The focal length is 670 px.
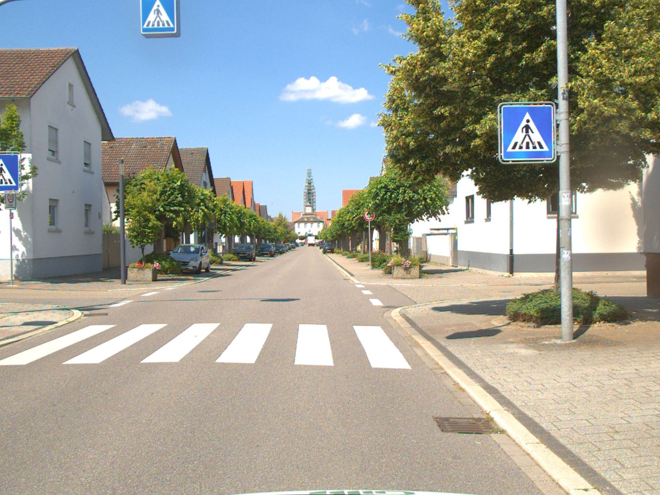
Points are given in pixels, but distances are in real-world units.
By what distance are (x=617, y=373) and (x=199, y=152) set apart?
60.4 m

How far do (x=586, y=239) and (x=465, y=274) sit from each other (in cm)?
540

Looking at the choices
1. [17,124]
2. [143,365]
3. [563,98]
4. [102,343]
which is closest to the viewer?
[143,365]

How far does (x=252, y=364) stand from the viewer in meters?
8.49

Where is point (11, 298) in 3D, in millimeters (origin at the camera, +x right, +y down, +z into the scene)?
(-9011, 1369, 18789)

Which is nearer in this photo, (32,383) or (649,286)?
(32,383)

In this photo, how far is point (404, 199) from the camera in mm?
28401

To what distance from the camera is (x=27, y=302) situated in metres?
17.5

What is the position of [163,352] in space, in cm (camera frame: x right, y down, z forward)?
(-237, 142, 948)

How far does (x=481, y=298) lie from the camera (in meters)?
17.7

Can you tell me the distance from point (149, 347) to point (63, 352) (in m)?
1.27

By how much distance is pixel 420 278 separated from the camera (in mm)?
28058

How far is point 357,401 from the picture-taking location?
668 cm

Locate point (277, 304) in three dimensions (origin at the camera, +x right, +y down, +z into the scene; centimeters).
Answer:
(-128, 134, 1641)

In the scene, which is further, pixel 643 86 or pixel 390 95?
pixel 390 95

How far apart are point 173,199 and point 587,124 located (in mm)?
23516

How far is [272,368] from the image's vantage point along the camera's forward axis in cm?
821

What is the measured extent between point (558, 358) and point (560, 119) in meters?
3.31

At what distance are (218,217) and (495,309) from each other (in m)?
35.0

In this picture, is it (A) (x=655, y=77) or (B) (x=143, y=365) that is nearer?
(B) (x=143, y=365)

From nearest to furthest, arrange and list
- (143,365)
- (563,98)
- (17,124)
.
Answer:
(143,365), (563,98), (17,124)

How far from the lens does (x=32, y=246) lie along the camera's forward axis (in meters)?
25.4

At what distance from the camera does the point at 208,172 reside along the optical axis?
67735 millimetres
